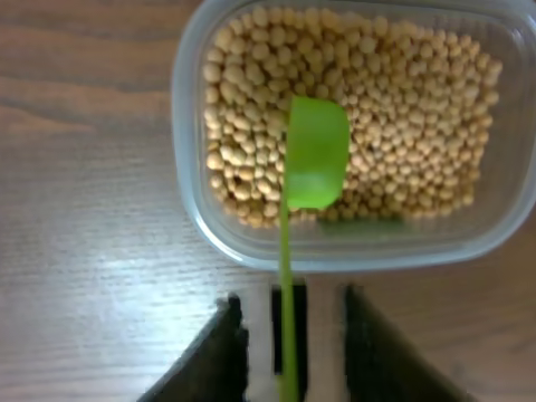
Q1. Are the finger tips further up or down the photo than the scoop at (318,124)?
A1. down

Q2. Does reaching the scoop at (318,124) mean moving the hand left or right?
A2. right

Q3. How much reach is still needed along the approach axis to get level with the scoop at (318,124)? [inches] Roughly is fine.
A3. 3

